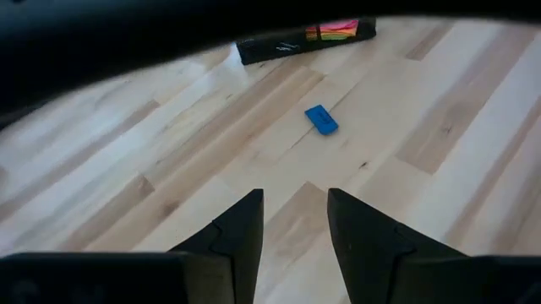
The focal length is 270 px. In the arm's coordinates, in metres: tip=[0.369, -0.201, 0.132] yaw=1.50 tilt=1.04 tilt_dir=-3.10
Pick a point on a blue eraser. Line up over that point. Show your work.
Blue eraser: at (318, 115)
Going straight down, the gripper lands at: (319, 287)
Error right in the picture: about 0.019 m
Error up in the picture: about 0.187 m
Picture right, in the arm's axes = (cos(yaw), sin(yaw)) = (cos(1.50), sin(1.50)) = (0.071, 0.997)
Picture up, in the arm's axes = (-sin(yaw), cos(yaw)) = (-0.997, 0.071)
Move = error right * picture right + error up * picture up = 0.019 * (0.071, 0.997) + 0.187 * (-0.997, 0.071) = (-0.185, 0.032) m
Goal = tip + move = (0.369, -0.201) + (-0.185, 0.032) = (0.184, -0.169) m
Length of the move = sqrt((-0.185)^2 + 0.032^2) = 0.188 m
Lined up to begin with (within 0.02 m)? 0.188 >= 0.02, so no
